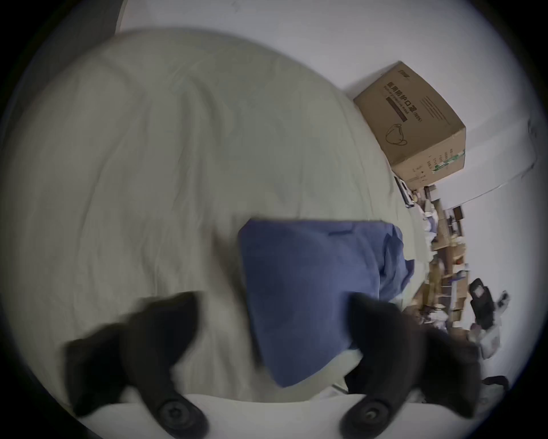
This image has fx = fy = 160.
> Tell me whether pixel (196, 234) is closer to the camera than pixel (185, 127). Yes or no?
Yes.
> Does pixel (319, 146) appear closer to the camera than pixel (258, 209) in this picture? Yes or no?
No.
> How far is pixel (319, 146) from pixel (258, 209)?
0.205 m.
